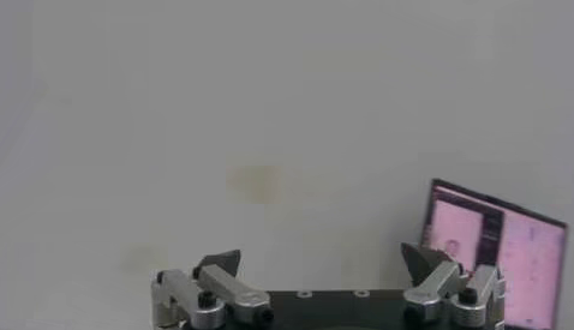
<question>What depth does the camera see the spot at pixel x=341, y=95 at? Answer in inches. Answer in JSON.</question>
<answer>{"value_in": 30.5}</answer>
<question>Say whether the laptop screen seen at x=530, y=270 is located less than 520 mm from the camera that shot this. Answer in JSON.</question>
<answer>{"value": false}</answer>
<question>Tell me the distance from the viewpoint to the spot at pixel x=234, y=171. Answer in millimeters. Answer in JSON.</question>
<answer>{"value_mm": 728}</answer>
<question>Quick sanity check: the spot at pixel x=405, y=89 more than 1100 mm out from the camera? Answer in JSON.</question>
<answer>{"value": false}</answer>
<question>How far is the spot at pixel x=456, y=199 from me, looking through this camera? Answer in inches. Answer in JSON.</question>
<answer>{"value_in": 28.6}</answer>
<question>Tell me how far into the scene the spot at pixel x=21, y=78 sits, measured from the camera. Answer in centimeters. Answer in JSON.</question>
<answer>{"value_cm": 64.7}</answer>
